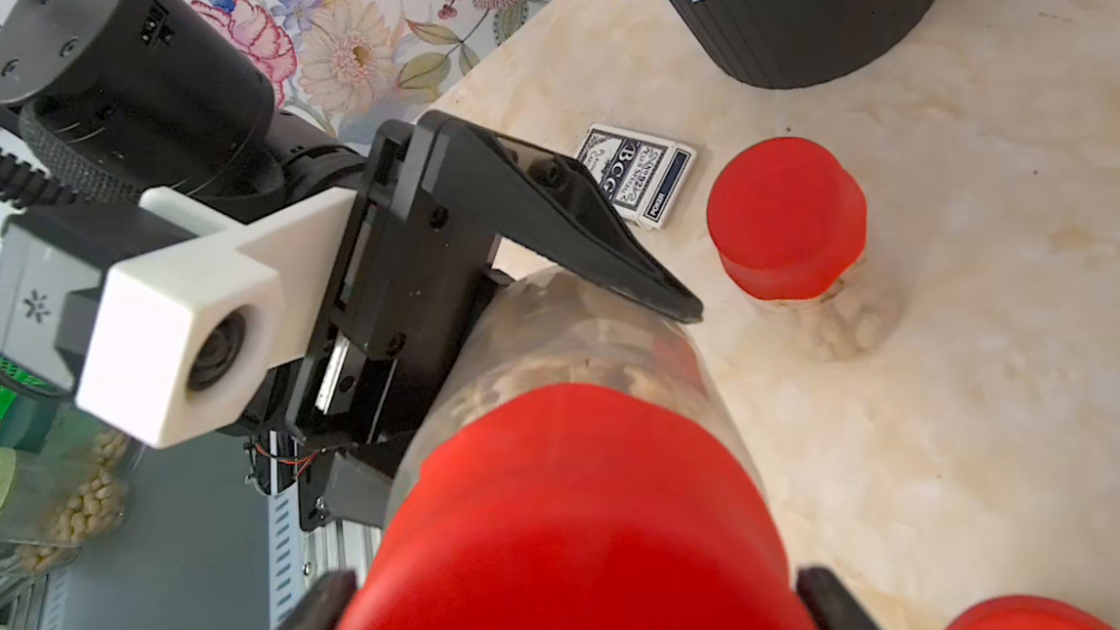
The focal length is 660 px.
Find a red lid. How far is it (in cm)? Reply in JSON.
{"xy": [784, 198], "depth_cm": 30.1}
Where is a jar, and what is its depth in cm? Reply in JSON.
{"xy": [804, 263], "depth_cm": 28.8}
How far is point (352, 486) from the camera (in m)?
0.192
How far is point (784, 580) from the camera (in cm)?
8.3
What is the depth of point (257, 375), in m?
0.146
